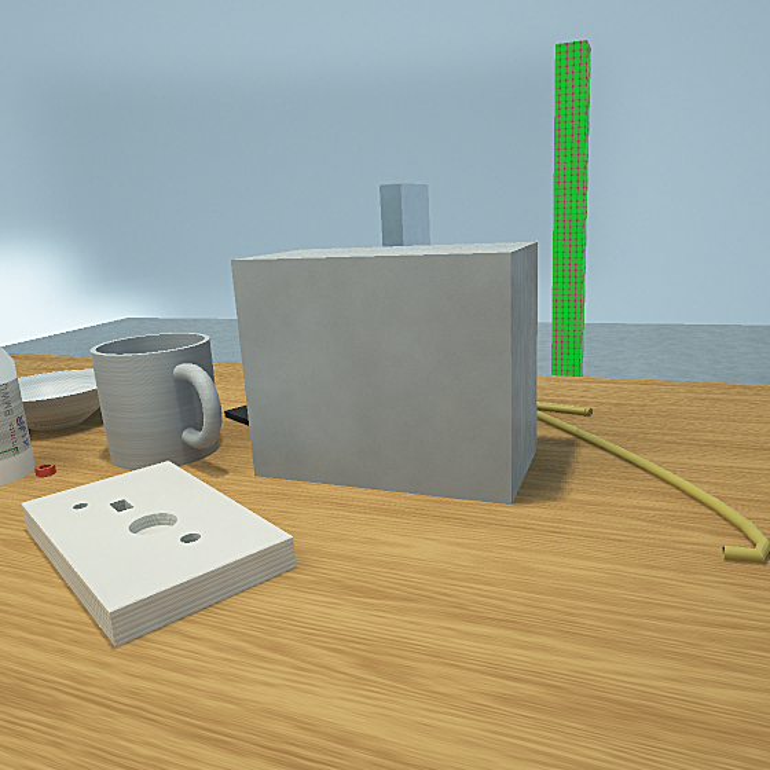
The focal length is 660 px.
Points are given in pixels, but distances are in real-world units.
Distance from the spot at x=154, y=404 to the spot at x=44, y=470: 8 cm
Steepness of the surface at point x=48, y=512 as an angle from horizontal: 0 deg
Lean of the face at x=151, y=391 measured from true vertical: 1 deg
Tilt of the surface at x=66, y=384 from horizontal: 53 deg
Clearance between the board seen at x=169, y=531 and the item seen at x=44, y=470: 7 cm
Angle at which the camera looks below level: 15 deg
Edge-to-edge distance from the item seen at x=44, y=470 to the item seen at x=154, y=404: 3 cm
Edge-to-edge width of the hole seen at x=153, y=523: 2 cm
